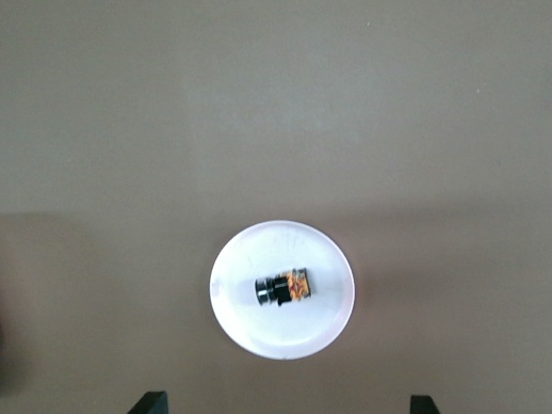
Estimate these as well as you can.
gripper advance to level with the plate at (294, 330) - 384 millimeters
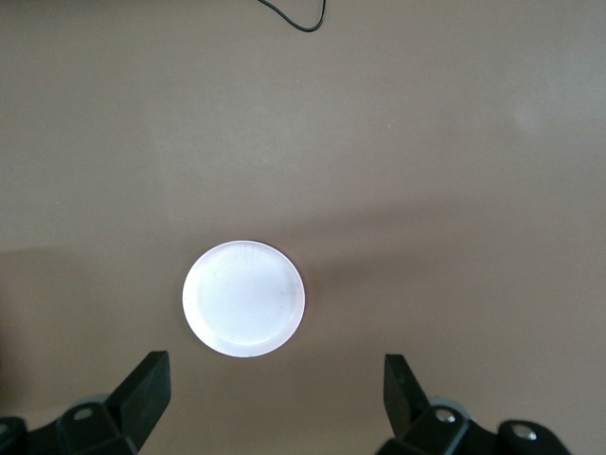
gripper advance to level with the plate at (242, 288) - 401 millimeters
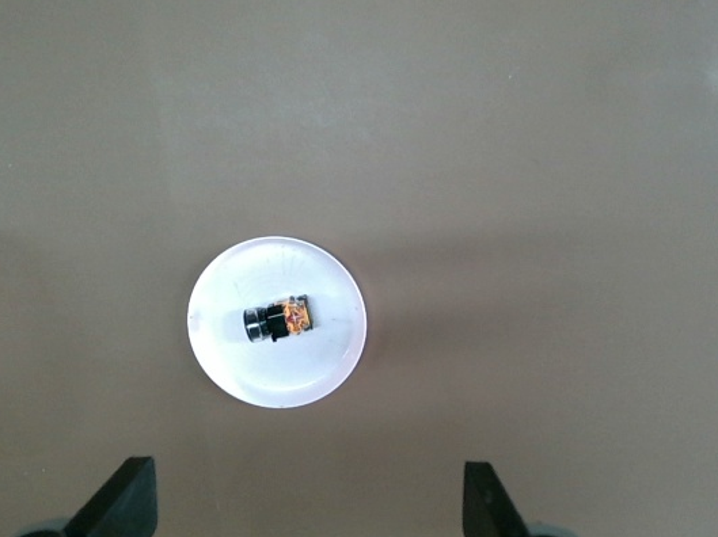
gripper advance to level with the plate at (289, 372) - 401 millimeters
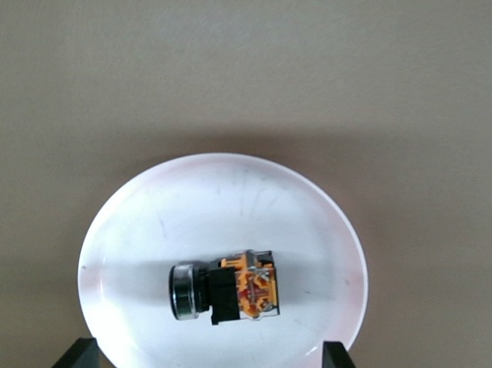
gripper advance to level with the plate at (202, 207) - 88 millimeters
